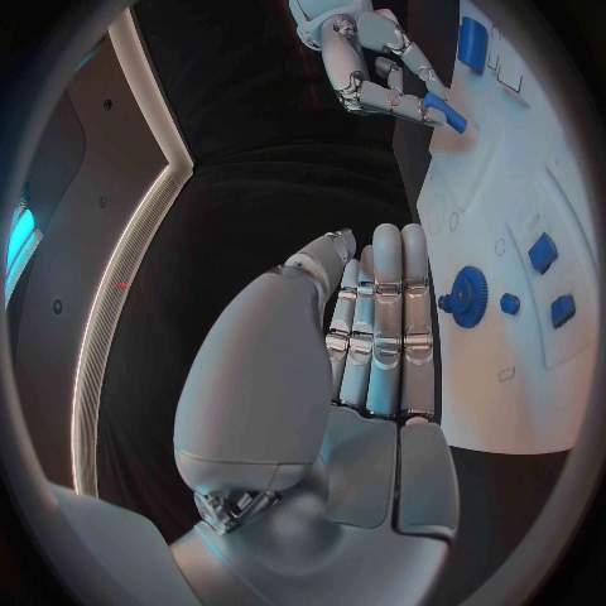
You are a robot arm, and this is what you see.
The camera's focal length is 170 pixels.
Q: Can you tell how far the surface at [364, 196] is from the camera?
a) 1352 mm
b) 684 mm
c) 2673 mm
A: b)
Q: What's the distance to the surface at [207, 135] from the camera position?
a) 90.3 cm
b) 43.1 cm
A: a)
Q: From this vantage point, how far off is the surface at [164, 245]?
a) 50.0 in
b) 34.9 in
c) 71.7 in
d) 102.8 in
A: b)
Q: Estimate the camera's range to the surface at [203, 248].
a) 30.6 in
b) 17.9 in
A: a)
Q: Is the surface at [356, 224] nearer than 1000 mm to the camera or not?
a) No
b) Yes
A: b)
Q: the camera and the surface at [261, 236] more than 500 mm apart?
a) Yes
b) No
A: a)
